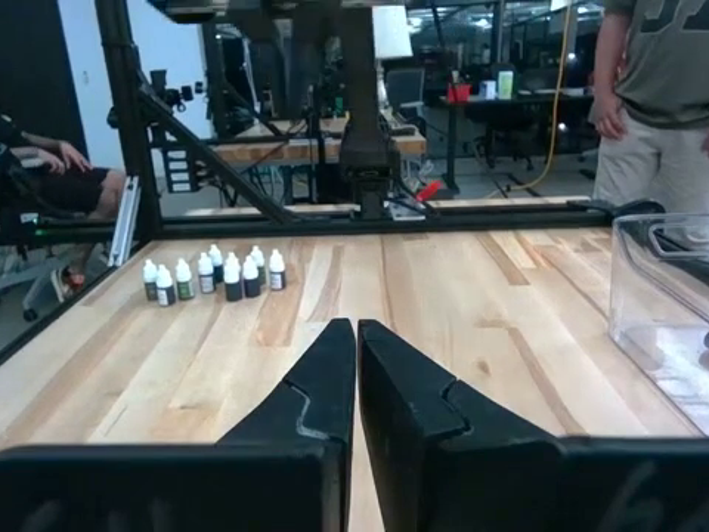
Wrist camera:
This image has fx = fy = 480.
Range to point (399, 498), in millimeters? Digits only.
76
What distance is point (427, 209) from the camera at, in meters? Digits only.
0.788
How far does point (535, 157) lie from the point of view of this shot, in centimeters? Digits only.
462.9
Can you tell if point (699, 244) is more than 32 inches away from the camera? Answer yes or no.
No
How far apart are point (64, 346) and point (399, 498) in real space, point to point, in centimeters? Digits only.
49.0
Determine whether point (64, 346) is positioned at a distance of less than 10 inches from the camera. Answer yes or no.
No
